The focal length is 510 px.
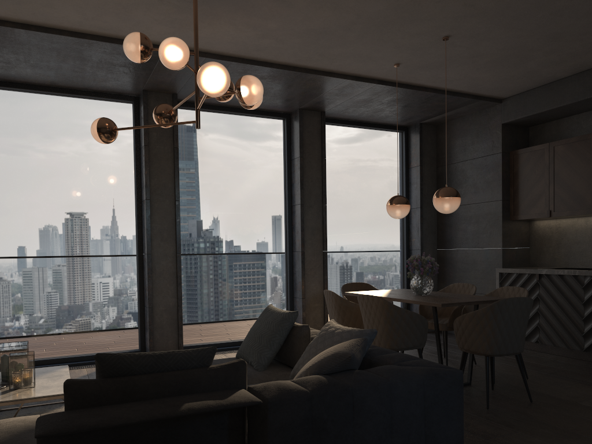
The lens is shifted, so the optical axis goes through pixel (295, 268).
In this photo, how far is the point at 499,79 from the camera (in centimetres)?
561

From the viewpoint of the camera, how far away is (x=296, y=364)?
3.27m

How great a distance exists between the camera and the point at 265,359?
140 inches

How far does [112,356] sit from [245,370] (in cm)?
60

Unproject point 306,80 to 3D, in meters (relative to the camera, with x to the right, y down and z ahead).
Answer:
(0.11, -1.99, 5.38)

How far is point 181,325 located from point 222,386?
12.1 ft

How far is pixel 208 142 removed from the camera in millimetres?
6243

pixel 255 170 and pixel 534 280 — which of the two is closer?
pixel 534 280

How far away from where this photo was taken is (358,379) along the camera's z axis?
2409mm

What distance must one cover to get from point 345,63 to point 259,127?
1.76 metres

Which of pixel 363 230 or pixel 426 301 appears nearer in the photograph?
pixel 426 301

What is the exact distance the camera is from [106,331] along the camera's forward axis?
5776 mm

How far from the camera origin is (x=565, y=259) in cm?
617

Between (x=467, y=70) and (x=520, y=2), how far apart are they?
1469 mm

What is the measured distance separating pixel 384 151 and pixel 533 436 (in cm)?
497

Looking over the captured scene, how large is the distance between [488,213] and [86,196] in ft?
16.1

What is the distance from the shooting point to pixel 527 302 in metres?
3.82

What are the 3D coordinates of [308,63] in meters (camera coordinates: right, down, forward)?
(0.12, -2.03, 5.05)

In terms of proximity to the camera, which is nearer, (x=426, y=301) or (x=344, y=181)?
(x=426, y=301)

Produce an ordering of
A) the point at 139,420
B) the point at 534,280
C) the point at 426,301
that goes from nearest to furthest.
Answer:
the point at 139,420, the point at 426,301, the point at 534,280

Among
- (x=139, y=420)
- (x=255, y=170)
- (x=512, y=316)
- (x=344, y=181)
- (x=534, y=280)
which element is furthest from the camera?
(x=344, y=181)

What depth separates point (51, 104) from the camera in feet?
18.0

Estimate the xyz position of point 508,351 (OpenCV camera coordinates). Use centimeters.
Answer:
(160, 62, 384)
